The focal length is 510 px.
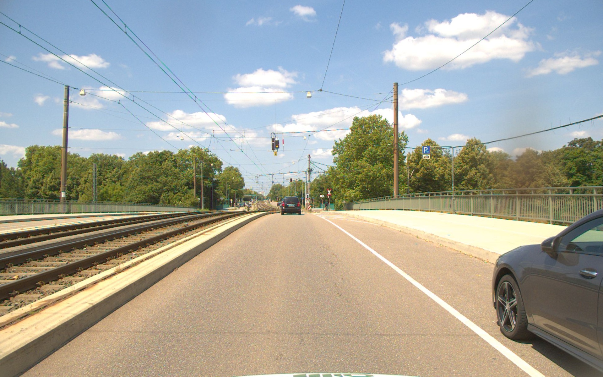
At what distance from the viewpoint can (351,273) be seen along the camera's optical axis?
9200 millimetres

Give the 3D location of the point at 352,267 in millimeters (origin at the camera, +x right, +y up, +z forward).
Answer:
(903, -1553, 10034)

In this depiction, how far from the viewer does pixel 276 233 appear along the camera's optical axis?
18.1 metres

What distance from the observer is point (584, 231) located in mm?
4351

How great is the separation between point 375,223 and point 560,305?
21.1 meters

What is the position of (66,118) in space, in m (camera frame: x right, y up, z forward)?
(-22.30, 5.94, 47.11)

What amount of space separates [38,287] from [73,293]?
106cm

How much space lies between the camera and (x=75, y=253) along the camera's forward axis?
1141 cm

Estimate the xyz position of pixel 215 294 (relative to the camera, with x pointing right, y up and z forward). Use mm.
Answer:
(-1325, -1516, 7414)

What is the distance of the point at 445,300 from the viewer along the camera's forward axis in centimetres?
704

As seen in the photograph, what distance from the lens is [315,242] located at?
1523 cm

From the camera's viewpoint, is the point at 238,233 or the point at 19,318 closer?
the point at 19,318

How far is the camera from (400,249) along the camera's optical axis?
1319 cm

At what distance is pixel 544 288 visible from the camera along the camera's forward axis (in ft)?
15.3

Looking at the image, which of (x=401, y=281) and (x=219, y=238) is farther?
(x=219, y=238)

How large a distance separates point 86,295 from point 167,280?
217 centimetres

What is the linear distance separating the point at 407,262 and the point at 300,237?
6352mm

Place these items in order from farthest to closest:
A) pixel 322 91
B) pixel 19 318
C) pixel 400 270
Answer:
pixel 322 91 → pixel 400 270 → pixel 19 318

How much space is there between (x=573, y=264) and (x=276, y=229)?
16.3 m

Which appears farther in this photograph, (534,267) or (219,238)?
(219,238)

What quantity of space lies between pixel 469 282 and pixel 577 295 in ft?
14.4

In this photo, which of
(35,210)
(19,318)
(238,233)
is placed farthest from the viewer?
(35,210)

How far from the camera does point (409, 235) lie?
699 inches
